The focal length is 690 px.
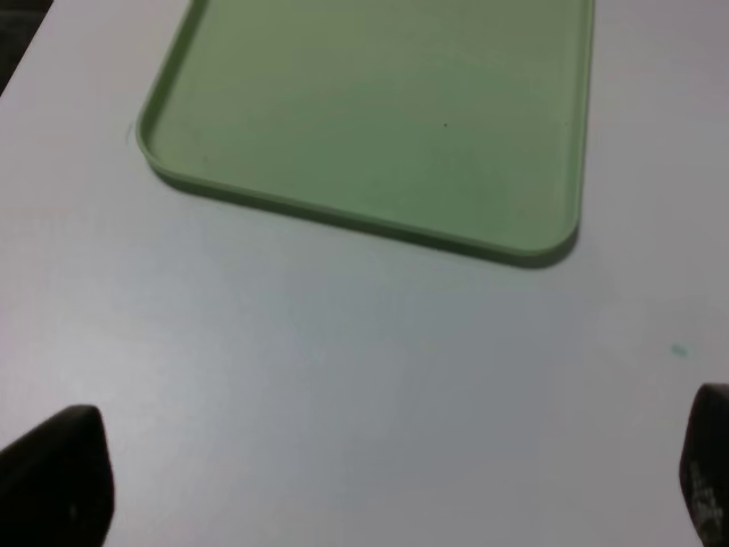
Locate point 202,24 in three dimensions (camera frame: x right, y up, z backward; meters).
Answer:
(-0.114, 0.171, -0.470)

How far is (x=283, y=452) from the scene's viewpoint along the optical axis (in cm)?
35.2

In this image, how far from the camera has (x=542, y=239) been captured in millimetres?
421

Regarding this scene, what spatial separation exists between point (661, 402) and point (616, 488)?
5.7cm

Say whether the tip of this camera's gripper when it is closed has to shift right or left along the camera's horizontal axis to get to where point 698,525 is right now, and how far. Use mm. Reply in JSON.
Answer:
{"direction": "right", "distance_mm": 51}

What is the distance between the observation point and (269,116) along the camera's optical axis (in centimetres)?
44.3

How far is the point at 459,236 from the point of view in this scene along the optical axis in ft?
1.341

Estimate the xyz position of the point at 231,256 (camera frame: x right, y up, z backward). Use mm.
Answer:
(-80, 12, -398)

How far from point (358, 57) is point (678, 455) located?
1.037 feet

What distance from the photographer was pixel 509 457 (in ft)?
1.193

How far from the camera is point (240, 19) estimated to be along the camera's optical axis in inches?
18.74

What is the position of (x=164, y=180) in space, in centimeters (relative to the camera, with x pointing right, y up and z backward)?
(-12.3, 5.8, -41.5)

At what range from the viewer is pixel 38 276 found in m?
0.381

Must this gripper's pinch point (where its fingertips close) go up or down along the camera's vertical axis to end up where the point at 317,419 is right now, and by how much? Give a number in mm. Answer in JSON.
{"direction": "down", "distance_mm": 44}

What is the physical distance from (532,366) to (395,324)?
0.262ft

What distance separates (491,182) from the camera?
43.8cm

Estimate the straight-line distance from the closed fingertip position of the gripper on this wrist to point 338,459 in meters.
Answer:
0.239

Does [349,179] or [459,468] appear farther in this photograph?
[349,179]

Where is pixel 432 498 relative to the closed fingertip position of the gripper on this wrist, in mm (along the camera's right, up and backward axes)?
(28, -81, -226)

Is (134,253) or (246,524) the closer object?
(246,524)

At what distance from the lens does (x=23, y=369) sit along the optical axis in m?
0.358

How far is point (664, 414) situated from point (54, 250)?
350 mm

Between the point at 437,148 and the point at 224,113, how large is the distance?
0.452 ft

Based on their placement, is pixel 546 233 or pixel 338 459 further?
pixel 546 233

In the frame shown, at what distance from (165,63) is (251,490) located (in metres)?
0.272
